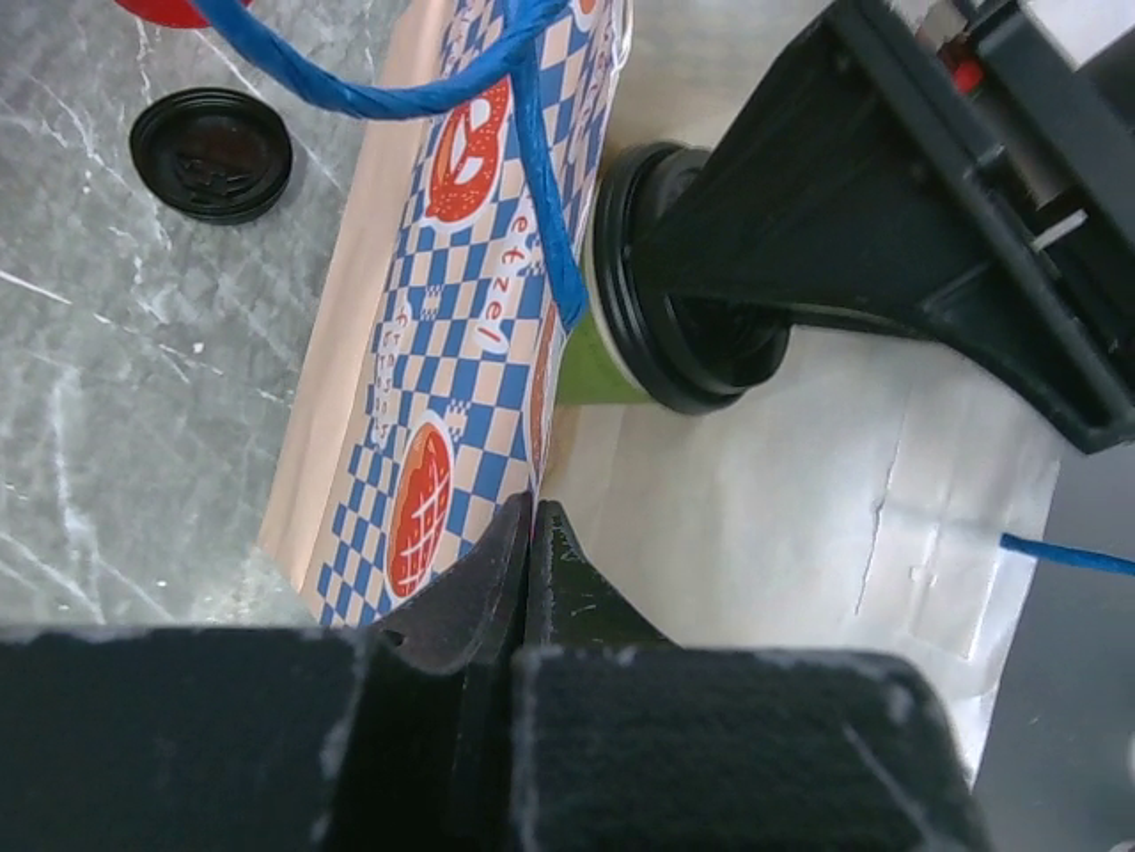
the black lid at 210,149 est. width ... 9 cm.
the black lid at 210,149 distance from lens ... 44 cm.
